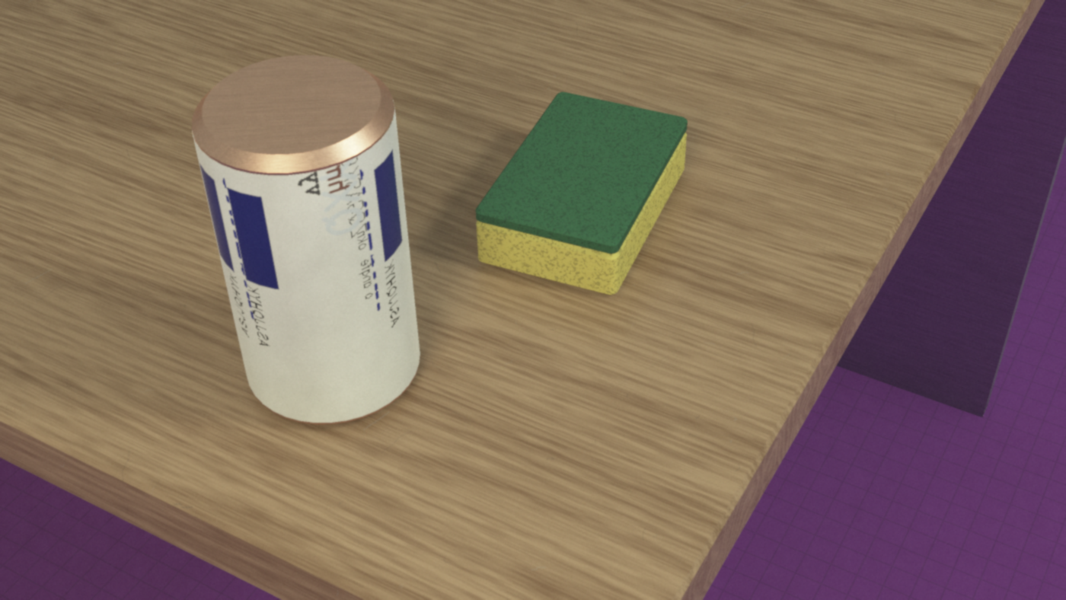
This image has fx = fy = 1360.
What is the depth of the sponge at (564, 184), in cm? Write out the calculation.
Physical size ~ 7.0 cm
Opposite edges: (503, 169), (662, 209)
Size in pixels = sqrt((662 - 503)**2 + (209 - 169)**2) = 164 px
Distance from the camera = focal length * physical size / size in pixels = 1360 * 7.0 / 164 = 58.0 cm
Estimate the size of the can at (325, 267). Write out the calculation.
Physical size ~ 13.2 cm
Opposite edges: (279, 57), (359, 418)
Size in pixels = sqrt((359 - 279)**2 + (418 - 57)**2) = 370 px
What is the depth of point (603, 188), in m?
0.559
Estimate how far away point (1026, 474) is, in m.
1.266
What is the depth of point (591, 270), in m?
0.546
